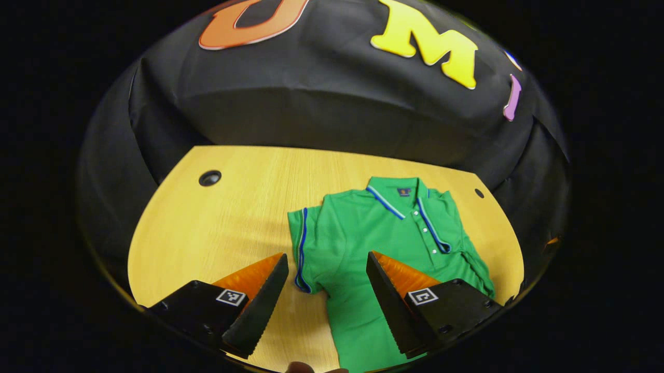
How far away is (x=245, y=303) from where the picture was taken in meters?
0.06

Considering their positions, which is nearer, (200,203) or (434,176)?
(200,203)

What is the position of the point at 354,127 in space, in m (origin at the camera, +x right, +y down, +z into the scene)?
(0.057, -0.170, 0.375)

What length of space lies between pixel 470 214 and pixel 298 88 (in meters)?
0.54

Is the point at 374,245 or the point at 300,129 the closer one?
the point at 374,245

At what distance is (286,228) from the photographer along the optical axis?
23.8 centimetres

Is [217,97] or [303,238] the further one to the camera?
[217,97]

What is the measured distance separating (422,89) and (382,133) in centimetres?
17.9

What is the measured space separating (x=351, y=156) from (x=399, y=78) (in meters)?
0.26

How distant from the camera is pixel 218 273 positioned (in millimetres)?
159

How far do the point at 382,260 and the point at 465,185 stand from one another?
520 millimetres

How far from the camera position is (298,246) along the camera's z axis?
8.44 inches

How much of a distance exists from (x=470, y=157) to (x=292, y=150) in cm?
65.1

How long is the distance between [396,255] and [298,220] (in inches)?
6.56

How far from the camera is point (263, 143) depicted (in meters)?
0.39

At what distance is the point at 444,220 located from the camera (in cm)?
29.1

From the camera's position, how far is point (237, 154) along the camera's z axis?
35.1 cm

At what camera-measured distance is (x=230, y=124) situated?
32.1cm

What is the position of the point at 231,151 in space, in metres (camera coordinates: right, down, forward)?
(-0.250, -0.108, 0.354)

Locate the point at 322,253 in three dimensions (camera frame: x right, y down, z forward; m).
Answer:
(-0.011, 0.102, 0.217)

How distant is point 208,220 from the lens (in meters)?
0.21

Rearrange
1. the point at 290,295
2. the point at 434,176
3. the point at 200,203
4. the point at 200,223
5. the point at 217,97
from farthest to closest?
the point at 434,176
the point at 217,97
the point at 200,203
the point at 200,223
the point at 290,295

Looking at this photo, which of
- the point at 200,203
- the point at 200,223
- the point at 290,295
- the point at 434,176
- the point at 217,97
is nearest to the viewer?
the point at 290,295
